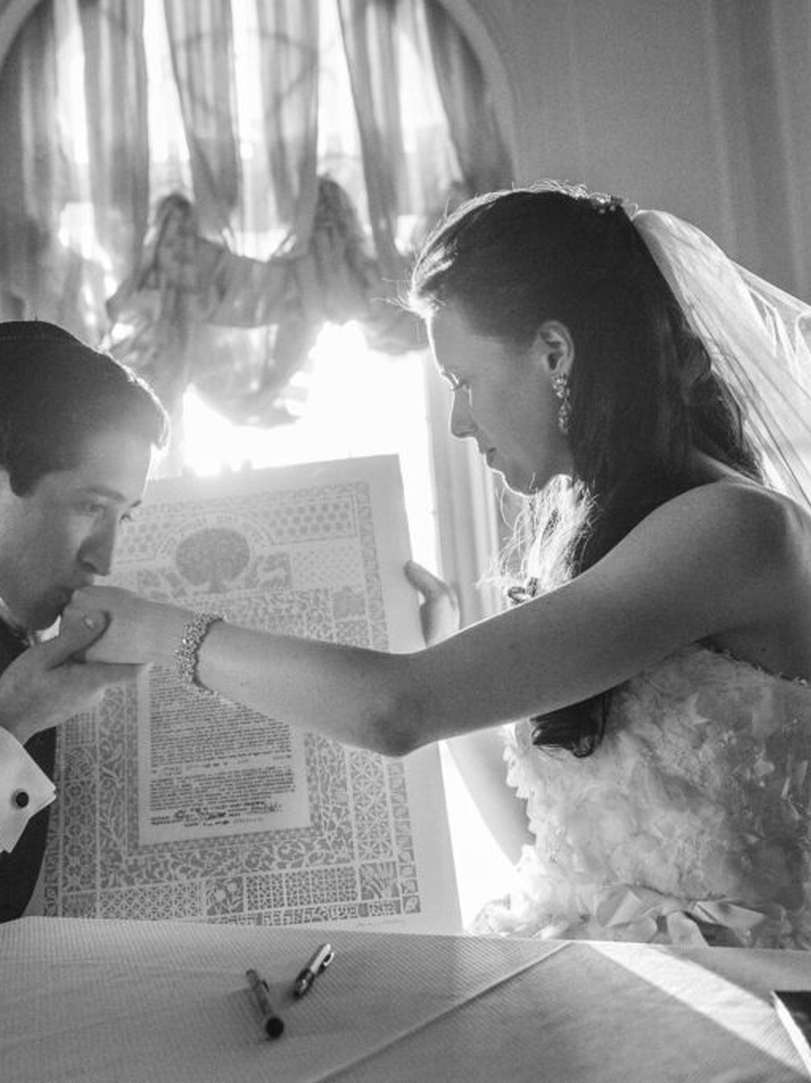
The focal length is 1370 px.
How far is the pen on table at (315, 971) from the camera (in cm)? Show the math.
Endpoints: (333, 945), (291, 997)
True span ≈ 4.4 cm
Span in pixels = sqrt((333 - 291)^2 + (997 - 945)^2) = 67 px
Depth = focal length * true span / span in pixels = 1370 * 4.4 / 67 = 90.0 cm
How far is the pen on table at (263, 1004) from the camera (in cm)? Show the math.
Endpoints: (251, 969), (277, 1039)
True span ≈ 4.5 cm
Span in pixels = sqrt((277 - 251)^2 + (1039 - 969)^2) = 75 px
Depth = focal length * true span / span in pixels = 1370 * 4.5 / 75 = 82.2 cm
